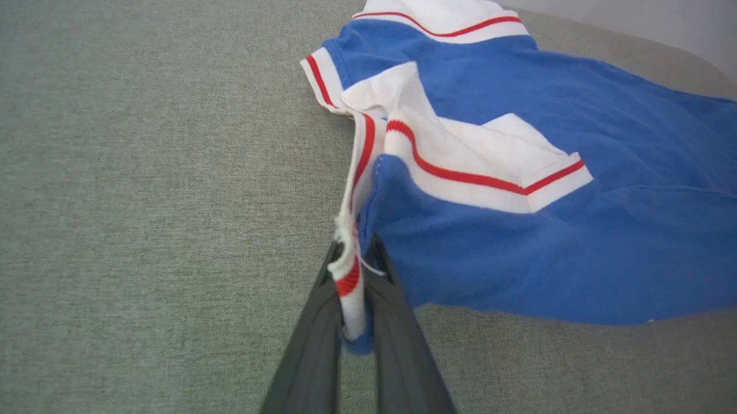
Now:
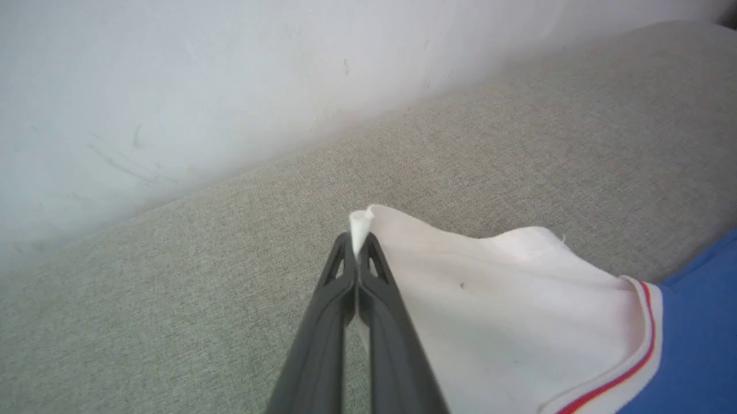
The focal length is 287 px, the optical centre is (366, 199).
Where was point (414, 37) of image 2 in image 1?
out of view
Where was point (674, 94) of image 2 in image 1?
[636, 42]
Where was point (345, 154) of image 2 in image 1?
out of view
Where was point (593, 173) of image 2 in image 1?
[545, 40]
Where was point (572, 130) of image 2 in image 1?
[545, 21]
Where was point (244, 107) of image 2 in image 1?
out of view
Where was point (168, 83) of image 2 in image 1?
out of view
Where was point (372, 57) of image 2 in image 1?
out of view
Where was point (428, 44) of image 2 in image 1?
out of view
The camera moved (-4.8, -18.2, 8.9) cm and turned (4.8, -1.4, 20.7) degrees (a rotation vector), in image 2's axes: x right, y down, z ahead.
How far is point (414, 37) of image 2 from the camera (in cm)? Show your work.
In image 1: out of view, so can't triangulate
Depth ≈ 31.6 cm
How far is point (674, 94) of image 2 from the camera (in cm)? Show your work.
In image 1: (636, 42)
Lens distortion: too large to triangulate
Depth ≈ 28.2 cm
